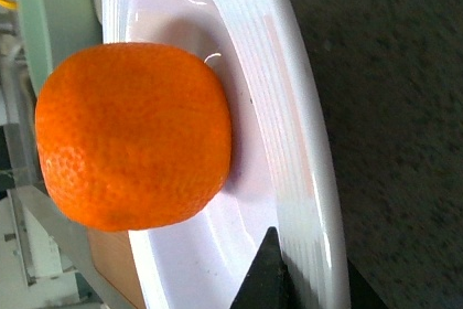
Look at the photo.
| width of the orange in scene | 2.4 inches |
| lens-to-orange distance | 5.3 inches |
